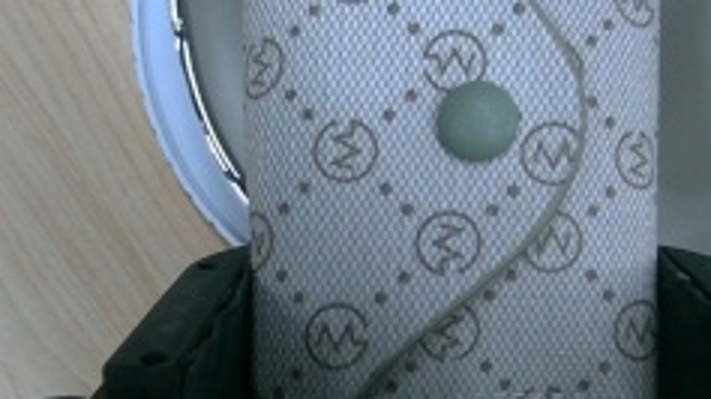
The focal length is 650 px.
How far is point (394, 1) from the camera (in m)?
0.083
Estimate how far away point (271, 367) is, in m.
0.087
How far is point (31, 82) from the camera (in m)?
0.185
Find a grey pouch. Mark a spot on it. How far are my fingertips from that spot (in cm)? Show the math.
Where the fingertips would meet: at (452, 286), depth ≈ 11.2 cm
Grey pouch: at (448, 142), depth ≈ 8.3 cm
Forward = object depth - fingertip depth = 8.3 - 11.2 = -2.9 cm
Right of the fingertips ≈ -0.3 cm
Down from the fingertips ≈ -2.0 cm
Total distance = √(forward² + right² + down²) = √((-2.9)² + (-0.3)² + (-2.0)²) = 3.5 cm
